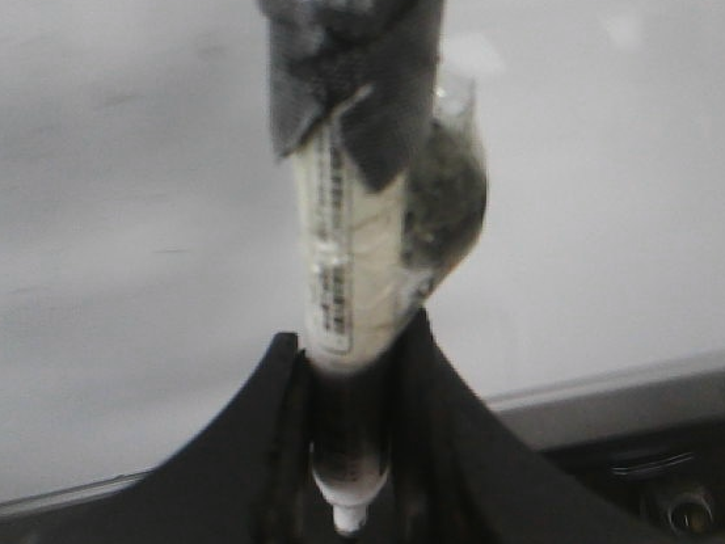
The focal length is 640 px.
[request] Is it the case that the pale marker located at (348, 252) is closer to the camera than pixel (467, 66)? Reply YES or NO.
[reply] YES
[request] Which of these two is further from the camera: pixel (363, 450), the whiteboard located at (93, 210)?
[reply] whiteboard located at (93, 210)
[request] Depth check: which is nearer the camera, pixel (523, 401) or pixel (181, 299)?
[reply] pixel (181, 299)
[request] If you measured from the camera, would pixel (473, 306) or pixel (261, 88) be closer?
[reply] pixel (261, 88)
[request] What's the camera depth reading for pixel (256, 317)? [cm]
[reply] 23.5
